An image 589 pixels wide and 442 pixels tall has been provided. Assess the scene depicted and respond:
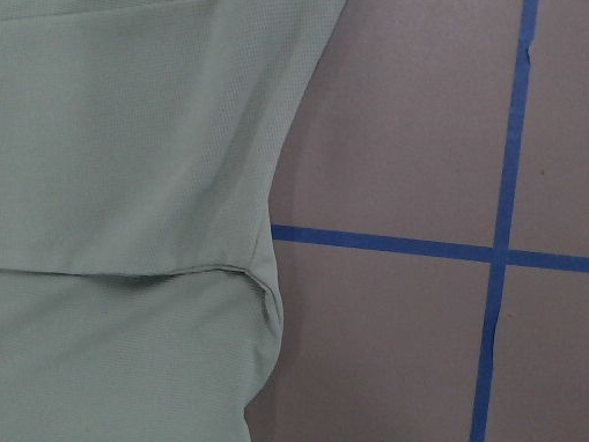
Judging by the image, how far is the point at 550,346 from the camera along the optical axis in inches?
13.41

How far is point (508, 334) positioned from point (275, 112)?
0.206 m

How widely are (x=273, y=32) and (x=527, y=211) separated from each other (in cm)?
19.8

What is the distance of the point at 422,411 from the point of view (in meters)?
0.343

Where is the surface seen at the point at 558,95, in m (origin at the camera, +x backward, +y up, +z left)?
(-0.338, 0.081, -0.170)

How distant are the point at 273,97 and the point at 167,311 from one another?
15.1 cm

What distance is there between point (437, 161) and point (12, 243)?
0.898 ft

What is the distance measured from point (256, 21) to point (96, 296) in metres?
0.201

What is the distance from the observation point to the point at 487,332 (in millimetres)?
341

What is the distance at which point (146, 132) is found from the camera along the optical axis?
1.114ft

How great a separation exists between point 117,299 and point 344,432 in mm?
167

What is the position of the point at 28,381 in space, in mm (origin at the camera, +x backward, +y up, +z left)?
(-342, -101, 167)

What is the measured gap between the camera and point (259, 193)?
33.5cm

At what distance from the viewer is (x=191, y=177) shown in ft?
1.104

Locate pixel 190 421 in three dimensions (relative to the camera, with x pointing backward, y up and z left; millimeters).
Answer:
(-345, -128, 66)

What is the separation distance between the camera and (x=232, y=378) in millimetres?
345

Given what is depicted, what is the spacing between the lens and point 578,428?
341mm

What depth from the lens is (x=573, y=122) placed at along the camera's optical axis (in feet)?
1.110
